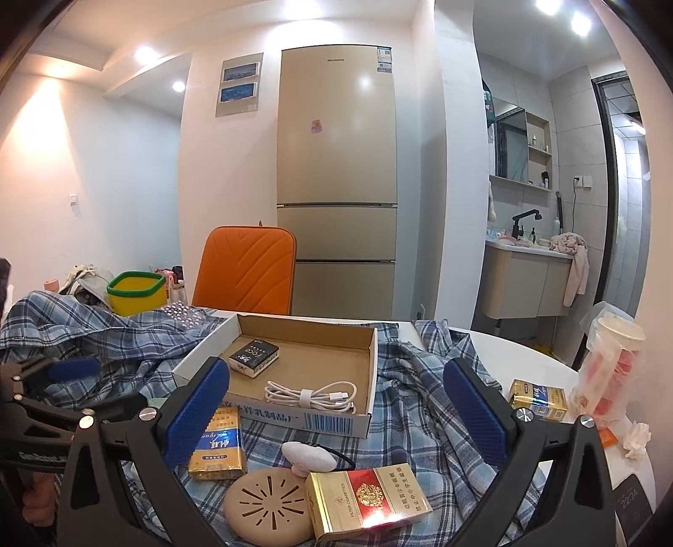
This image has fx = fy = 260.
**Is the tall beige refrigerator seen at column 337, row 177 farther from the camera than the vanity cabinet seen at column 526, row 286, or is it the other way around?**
Looks like the vanity cabinet.

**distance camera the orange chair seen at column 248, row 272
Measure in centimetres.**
Approximately 60.7 cm.

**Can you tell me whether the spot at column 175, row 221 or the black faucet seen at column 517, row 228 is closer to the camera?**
The black faucet seen at column 517, row 228 is closest.

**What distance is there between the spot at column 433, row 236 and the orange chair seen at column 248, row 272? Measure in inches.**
approx 40.6 in

